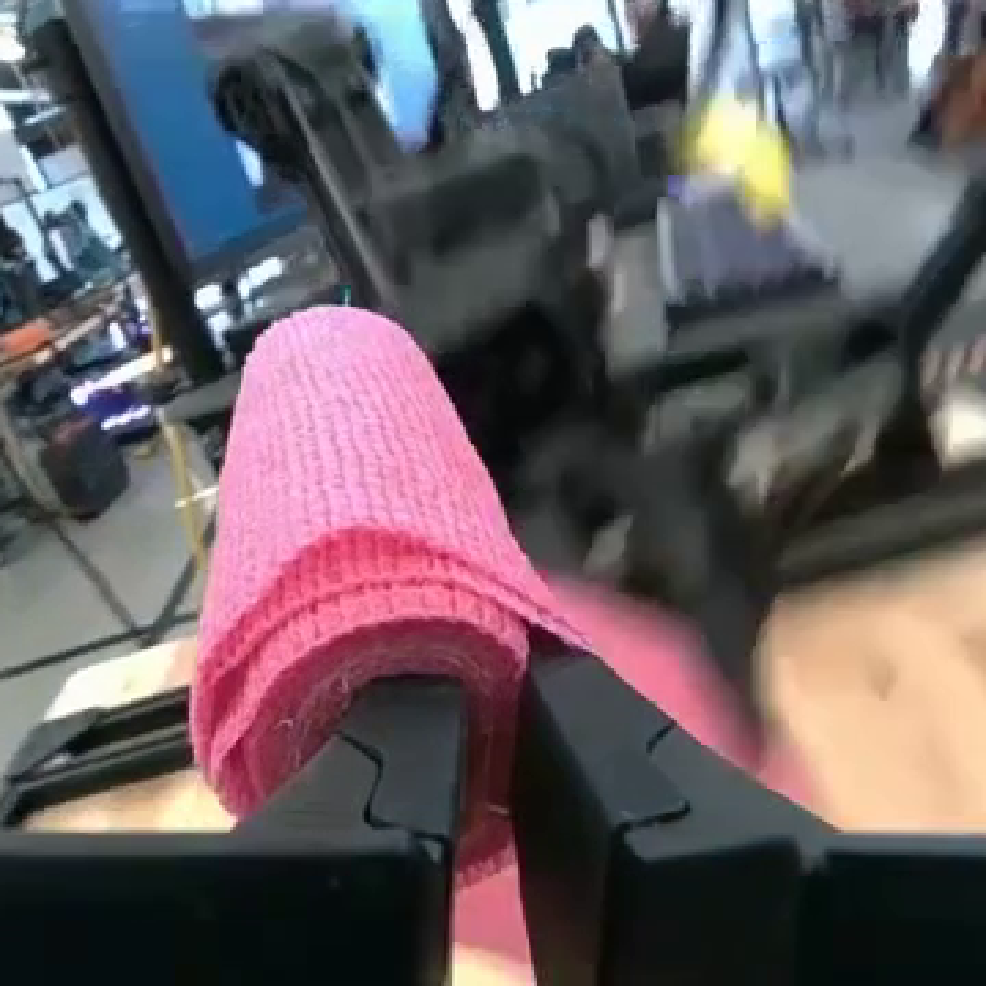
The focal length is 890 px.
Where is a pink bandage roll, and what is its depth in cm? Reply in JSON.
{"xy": [373, 584], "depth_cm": 8.7}
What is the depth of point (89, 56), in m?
0.782
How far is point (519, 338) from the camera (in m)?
0.246
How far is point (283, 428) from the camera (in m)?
0.124
